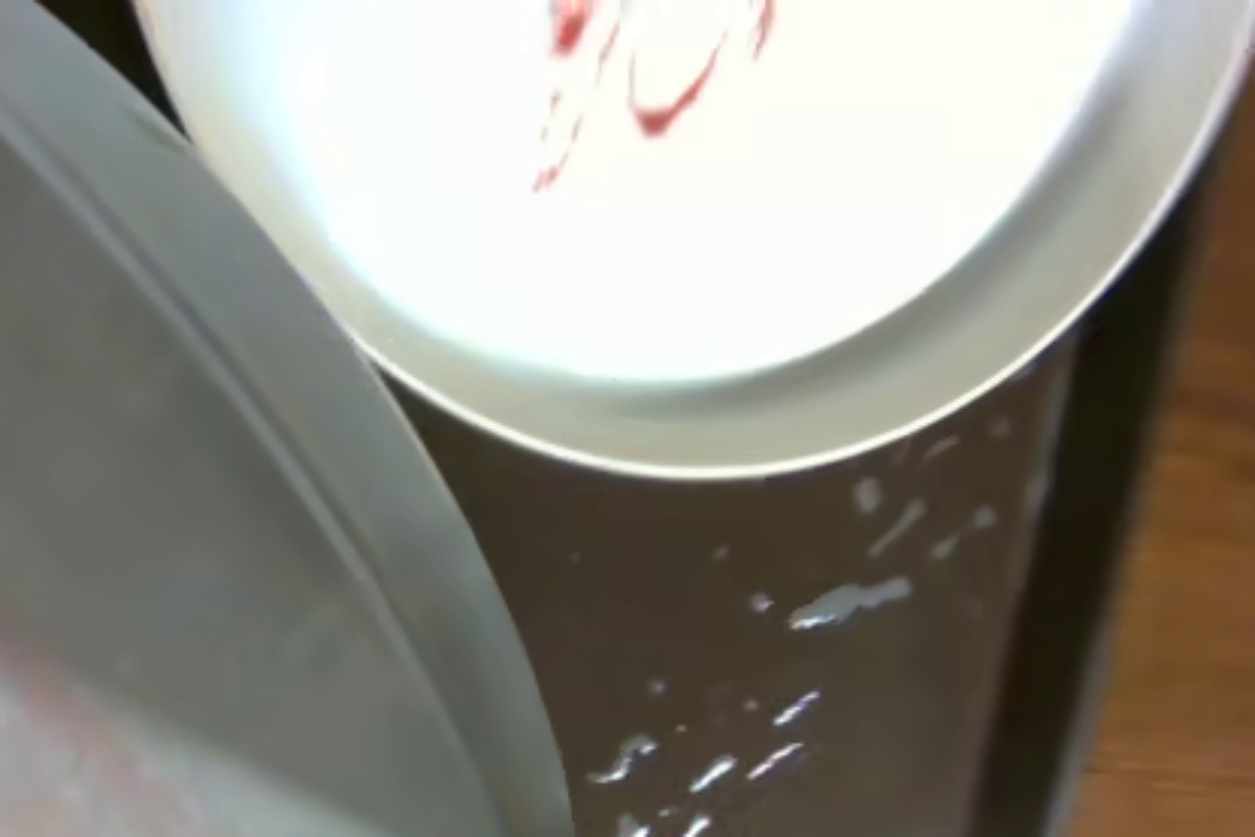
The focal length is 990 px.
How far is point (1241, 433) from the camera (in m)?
0.220
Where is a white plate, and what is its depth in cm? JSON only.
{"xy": [929, 213], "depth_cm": 19.3}
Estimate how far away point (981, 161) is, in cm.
19.3
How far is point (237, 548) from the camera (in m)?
0.109
